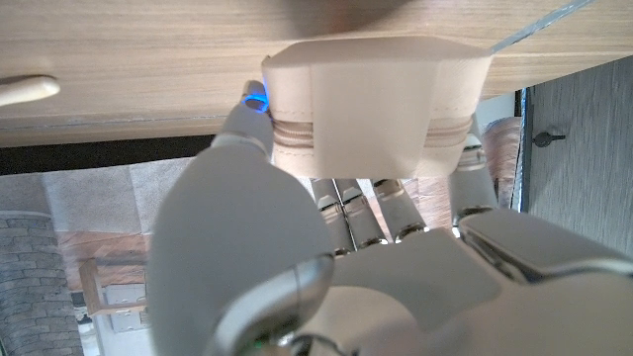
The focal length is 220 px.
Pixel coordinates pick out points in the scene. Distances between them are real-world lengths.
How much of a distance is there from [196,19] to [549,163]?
1994mm

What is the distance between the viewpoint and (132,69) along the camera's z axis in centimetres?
21.9

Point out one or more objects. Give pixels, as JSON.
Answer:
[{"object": "zippered jewelry box", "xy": [376, 104]}]

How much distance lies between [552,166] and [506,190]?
109.0 cm

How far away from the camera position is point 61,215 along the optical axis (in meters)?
0.635

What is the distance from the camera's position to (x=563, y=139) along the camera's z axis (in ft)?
4.331

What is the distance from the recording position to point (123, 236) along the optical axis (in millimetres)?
660

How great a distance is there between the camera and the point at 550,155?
1.387 metres

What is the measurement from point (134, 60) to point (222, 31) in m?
0.102

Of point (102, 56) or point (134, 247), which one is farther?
point (134, 247)

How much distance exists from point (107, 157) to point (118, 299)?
401 mm

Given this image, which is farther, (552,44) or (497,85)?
(497,85)

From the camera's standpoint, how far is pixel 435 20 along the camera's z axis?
0.172 meters

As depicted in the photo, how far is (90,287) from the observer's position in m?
0.667

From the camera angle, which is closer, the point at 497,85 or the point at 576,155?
the point at 497,85

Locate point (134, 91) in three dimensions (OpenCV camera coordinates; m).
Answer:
(-0.232, -0.113, 0.277)

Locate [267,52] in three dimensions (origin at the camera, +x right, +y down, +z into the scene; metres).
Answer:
(-0.046, -0.116, 0.203)

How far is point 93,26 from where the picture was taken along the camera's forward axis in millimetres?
150
